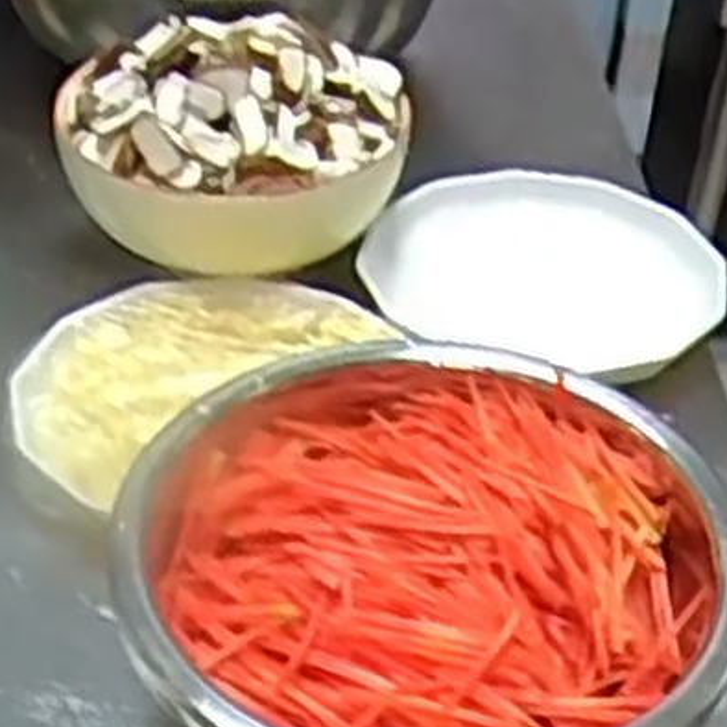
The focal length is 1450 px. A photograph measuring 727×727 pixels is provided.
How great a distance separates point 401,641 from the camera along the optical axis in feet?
1.60

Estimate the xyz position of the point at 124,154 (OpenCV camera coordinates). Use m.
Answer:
(-0.125, -0.109, 0.765)

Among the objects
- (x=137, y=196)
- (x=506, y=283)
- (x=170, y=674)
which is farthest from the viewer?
(x=506, y=283)

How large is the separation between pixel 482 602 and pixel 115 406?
26.7 centimetres

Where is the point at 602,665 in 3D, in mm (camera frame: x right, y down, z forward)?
(86, 109, 520)

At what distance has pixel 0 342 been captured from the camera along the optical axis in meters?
0.93

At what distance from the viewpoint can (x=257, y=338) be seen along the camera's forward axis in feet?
2.52

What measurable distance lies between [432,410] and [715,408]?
9.05 inches

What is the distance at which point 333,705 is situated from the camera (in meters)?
0.48

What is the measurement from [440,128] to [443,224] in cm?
30.5

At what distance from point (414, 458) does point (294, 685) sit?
123mm

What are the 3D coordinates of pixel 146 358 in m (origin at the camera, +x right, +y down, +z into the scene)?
(-0.111, -0.002, 0.745)

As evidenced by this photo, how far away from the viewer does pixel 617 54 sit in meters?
1.94

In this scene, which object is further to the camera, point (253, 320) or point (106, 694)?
point (253, 320)

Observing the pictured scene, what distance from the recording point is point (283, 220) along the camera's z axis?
0.77m

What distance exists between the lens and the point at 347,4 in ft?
3.15

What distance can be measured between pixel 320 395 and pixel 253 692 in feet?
0.54

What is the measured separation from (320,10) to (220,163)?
0.763 ft

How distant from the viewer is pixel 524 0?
1.23 meters

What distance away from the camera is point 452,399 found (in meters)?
0.61

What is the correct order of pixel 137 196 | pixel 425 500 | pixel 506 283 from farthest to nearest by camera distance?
pixel 506 283
pixel 137 196
pixel 425 500

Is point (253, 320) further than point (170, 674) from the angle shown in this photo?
Yes

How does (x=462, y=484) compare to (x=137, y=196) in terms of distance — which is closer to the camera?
(x=462, y=484)
